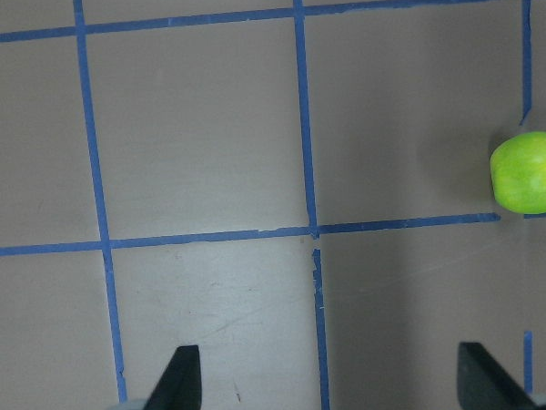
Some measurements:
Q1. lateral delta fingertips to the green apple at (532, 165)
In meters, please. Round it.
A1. 0.21 right

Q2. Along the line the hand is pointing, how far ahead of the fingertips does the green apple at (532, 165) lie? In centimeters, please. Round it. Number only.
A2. 25

